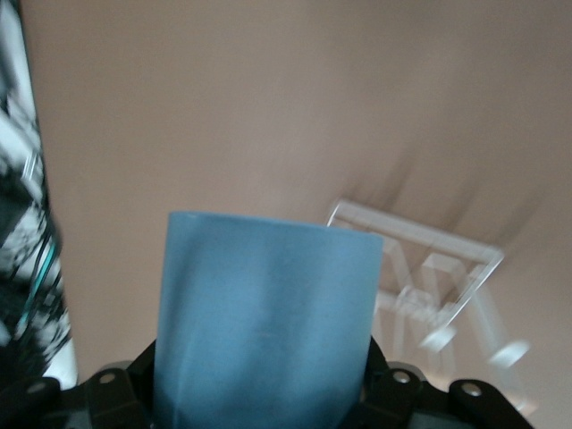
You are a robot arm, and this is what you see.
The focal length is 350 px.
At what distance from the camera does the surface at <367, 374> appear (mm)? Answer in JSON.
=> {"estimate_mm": 119}
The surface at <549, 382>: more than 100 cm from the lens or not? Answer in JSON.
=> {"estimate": false}
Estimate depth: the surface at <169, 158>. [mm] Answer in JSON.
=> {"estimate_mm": 455}
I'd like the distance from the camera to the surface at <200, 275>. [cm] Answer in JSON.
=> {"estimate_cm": 10.9}
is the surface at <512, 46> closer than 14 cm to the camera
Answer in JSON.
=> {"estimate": false}
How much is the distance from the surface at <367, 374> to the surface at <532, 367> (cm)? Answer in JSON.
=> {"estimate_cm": 60.7}
